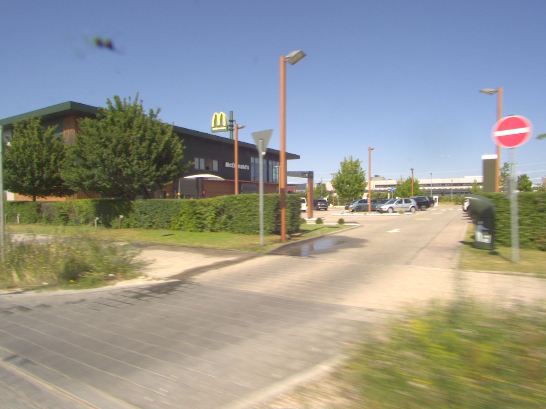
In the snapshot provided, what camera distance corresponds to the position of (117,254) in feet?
24.5

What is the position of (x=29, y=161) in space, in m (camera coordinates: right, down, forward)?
(-14.98, -2.52, 21.25)

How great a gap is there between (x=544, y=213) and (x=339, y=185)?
73.4 feet

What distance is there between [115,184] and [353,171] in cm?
2048

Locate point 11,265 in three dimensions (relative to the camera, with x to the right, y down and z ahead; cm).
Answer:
(-535, 120, 704)

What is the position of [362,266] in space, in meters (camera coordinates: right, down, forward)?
(1.92, 1.27, 7.04)

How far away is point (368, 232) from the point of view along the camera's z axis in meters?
13.6

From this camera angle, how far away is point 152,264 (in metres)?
7.66

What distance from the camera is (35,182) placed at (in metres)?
22.2

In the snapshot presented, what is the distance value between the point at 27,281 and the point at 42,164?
18.6 meters

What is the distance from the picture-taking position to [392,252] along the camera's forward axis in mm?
8643

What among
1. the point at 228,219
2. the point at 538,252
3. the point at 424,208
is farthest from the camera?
the point at 424,208

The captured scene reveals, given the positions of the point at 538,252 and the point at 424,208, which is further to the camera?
the point at 424,208

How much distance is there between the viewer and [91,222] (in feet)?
61.4

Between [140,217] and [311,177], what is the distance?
11.9 metres

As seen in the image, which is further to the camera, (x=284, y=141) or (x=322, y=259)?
(x=284, y=141)

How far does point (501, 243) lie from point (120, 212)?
15977 mm

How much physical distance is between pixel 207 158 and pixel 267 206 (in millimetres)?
33450

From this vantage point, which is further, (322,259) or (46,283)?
(322,259)

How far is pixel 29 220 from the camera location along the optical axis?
877 inches

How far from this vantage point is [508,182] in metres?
47.0

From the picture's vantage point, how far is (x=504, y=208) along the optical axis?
878 cm

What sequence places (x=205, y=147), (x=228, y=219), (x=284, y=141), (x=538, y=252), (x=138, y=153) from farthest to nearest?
1. (x=205, y=147)
2. (x=138, y=153)
3. (x=228, y=219)
4. (x=284, y=141)
5. (x=538, y=252)
